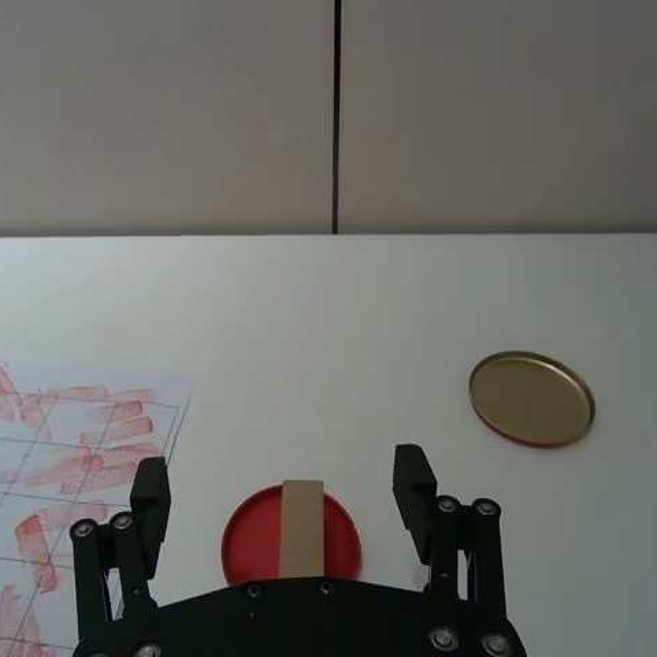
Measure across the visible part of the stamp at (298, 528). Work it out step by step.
Real size ≈ 1.7 cm
Opposite edges: (280, 528), (323, 529)
Apparent size = √((323 − 280)² + (529 − 528)²) = 43 px
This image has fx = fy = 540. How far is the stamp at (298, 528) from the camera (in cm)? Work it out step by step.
Distance = focal length × real size ÷ apparent size = 540 × 1.7 ÷ 43 = 21.3 cm
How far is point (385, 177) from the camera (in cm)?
40.0
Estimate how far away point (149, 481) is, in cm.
15.8
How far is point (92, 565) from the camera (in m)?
0.14
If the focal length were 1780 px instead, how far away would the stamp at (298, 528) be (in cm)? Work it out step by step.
Distance = focal length × real size ÷ apparent size = 1780 × 1.7 ÷ 43 = 70.4 cm
